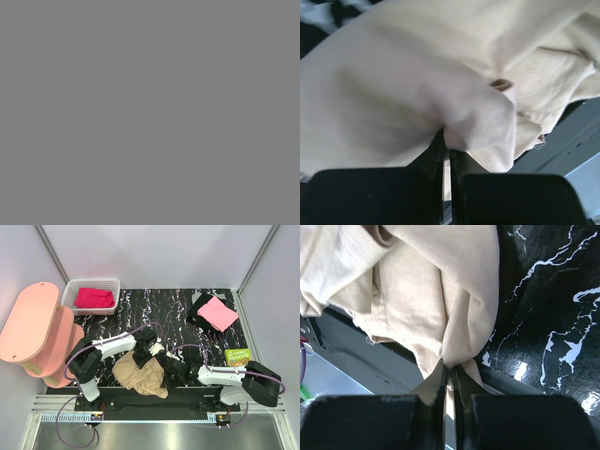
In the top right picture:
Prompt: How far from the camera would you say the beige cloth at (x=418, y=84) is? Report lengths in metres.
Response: 0.12 metres.

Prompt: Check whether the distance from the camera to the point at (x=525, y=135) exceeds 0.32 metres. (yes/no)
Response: No.

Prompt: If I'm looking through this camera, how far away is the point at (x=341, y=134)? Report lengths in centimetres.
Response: 15 centimetres.

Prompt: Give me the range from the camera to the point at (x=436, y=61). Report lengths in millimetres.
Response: 121 millimetres.

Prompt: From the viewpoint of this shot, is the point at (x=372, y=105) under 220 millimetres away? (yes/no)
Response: Yes.

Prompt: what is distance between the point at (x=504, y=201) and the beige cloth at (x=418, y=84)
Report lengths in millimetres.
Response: 99 millimetres.

